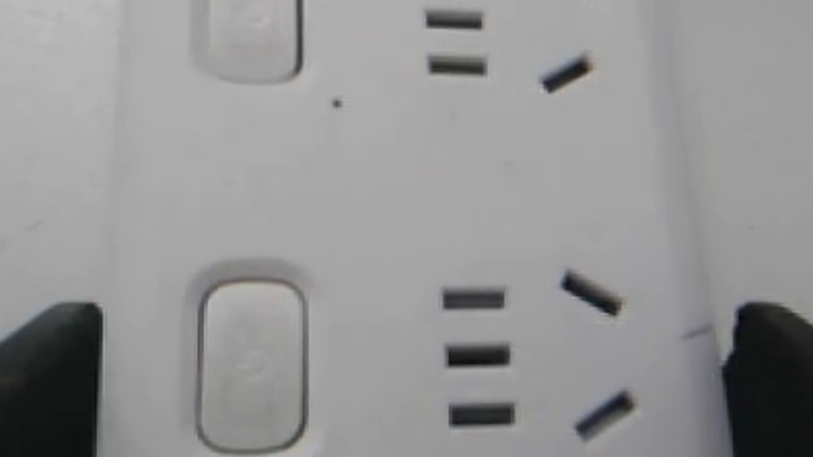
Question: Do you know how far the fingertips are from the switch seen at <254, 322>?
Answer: 26 millimetres

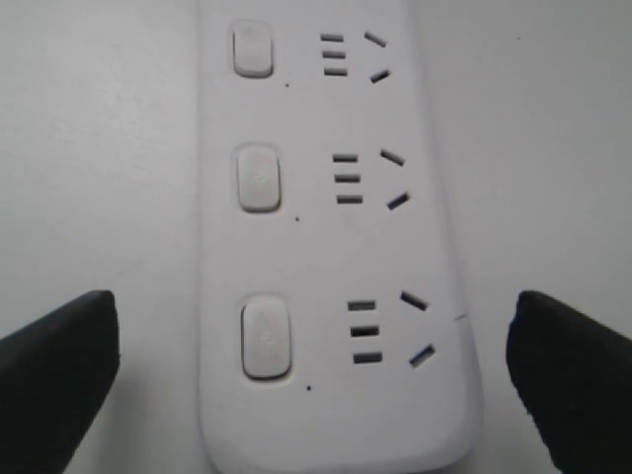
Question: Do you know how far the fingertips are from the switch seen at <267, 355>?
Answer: 14 millimetres

